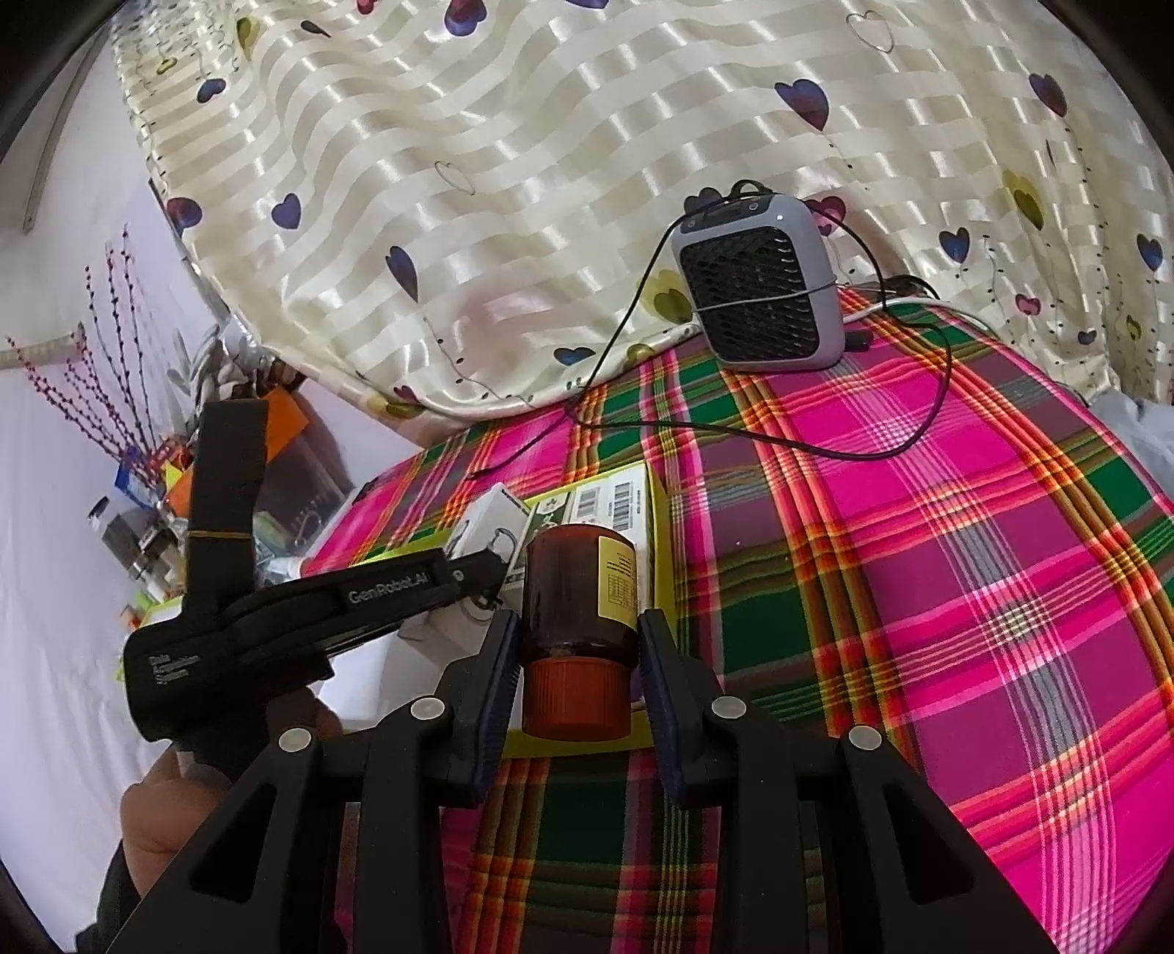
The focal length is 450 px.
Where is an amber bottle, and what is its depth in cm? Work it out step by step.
Position in the image: (579, 595)
Endpoints: (522, 634), (637, 634)
Size in pixels = 637 - 522 = 115 px
True size ≈ 2.9 cm
Distance = focal length · true size / size in pixels = 450 · 2.9 / 115 = 11.3 cm
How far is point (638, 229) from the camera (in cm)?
38.8
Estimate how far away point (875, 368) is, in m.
0.262
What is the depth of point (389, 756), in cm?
6.3
